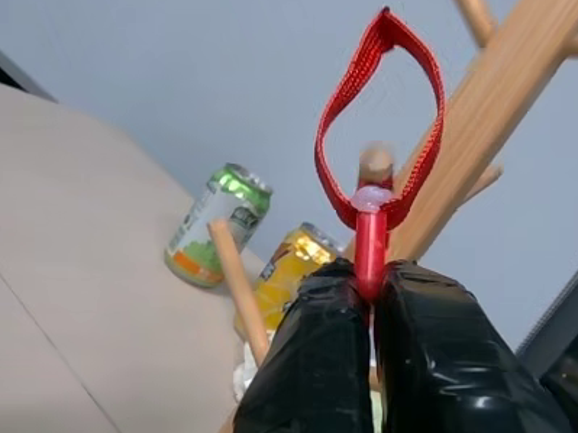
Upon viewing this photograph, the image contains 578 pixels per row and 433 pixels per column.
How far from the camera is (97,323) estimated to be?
399 millimetres

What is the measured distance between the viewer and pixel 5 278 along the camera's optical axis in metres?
0.384

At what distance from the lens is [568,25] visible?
18.2cm

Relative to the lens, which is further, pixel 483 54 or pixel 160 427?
pixel 160 427

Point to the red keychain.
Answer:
[378,103]

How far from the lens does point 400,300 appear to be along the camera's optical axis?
0.258 feet

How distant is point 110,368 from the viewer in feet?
1.181

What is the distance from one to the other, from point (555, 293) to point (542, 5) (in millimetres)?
637

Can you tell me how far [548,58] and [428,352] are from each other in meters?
0.151

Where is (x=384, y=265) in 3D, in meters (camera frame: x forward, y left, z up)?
(0.095, -0.016, -0.008)

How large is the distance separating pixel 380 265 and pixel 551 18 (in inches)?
5.35

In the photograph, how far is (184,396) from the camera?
1.243ft

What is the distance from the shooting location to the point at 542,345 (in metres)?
0.761

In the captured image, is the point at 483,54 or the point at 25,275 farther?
the point at 25,275

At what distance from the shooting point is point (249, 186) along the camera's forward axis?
544 millimetres

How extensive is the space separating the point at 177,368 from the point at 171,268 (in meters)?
0.170

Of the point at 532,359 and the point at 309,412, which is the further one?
the point at 532,359

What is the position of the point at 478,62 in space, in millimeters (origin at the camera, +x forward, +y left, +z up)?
(193, -65, 52)
